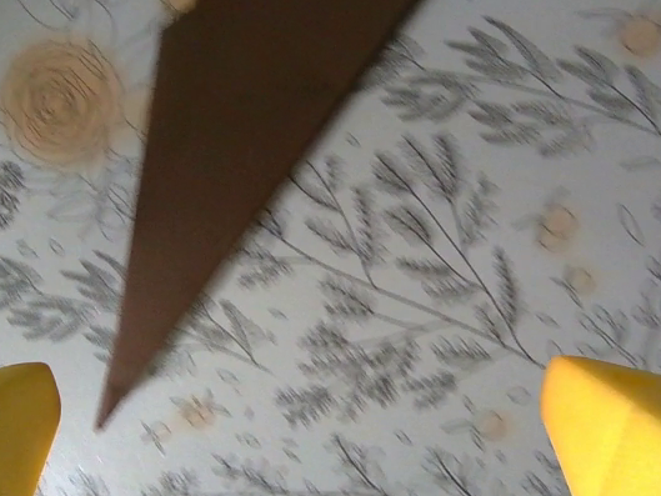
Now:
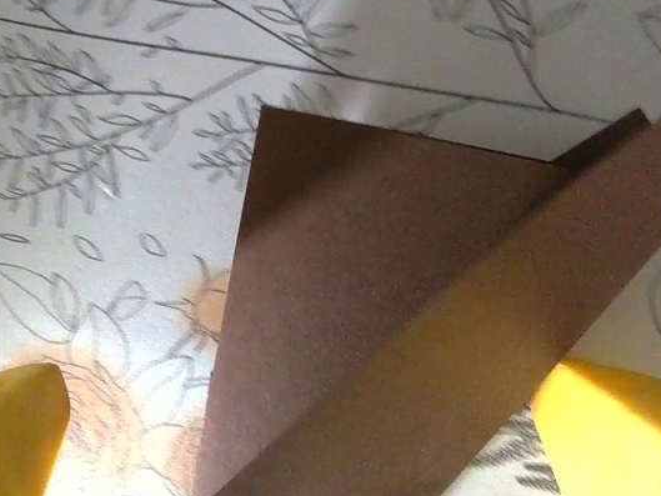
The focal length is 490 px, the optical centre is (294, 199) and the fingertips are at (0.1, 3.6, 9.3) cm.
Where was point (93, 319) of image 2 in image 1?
[89, 8]
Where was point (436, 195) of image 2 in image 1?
out of view
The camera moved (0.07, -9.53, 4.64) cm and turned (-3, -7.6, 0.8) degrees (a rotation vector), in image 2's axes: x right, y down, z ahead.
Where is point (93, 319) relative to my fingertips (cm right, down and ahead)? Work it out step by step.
In image 1: (89, 8)
Lens distortion: small
Without the rotation = (89, 8) rotated by (3, 7.6, -0.8) degrees = (156, -10)
Disparity in y = -10 - 319 = -329 px
Pixels from centre = -10 - 199 = -209 px
Depth = (focal length * move down - pixels from centre * move ahead) / disparity = (490 * (-9.53) - (-209) * 4.64) / (-329) = (-4669.7 - (-969.76)) / (-329) = -3699.94 / (-329) = 11.2 cm
Right of the camera = (x - centre x) * depth / focal length = (93 - 294) * 11.2 / 490 = -4.6 cm
Down from the camera = (y - centre y) * depth / focal length = (319 - 199) * 11.2 / 490 = 2.7 cm
Offset = (right, down, depth) - fingertips = (-4.6, 2.7, 11.2) - (0.1, 3.6, 9.3) = (-4.7, -0.9, 1.9) cm
Would closing now pinch that exact spot? no
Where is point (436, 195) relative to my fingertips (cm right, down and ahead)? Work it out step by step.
In image 1: out of view, so can't triangulate
Depth by eye: about 8.0 cm
Right of the camera = (x - centre x) * depth / focal length = (436 - 294) * 8.0 / 490 = 2.3 cm
Down from the camera = (y - centre y) * depth / focal length = (195 - 199) * 8.0 / 490 = -0.1 cm
Offset = (right, down, depth) - fingertips = (2.3, -0.1, 8.0) - (0.1, 3.6, 9.3) = (2.2, -3.7, -1.3) cm
Would closing now pinch that exact spot? no
